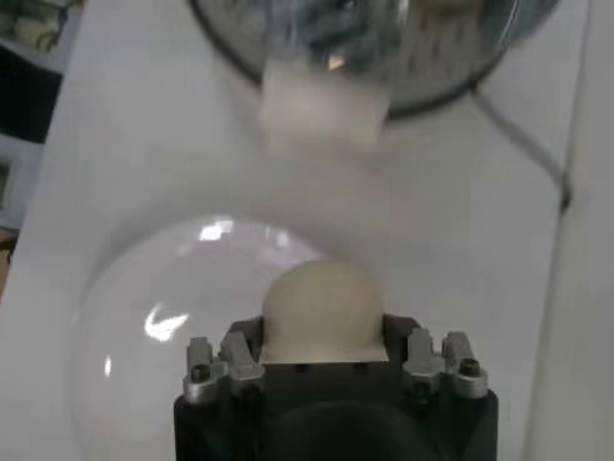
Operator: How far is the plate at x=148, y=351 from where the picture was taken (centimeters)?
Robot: About 42.8 centimeters
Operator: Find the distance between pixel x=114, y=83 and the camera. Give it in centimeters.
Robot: About 46.3 centimeters
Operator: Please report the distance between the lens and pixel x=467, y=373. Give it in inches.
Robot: About 5.8 inches
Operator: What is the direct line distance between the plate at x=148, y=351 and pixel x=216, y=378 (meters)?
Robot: About 0.314 meters
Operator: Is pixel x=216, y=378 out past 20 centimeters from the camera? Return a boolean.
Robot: False
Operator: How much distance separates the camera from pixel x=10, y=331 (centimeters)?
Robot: About 42.6 centimeters
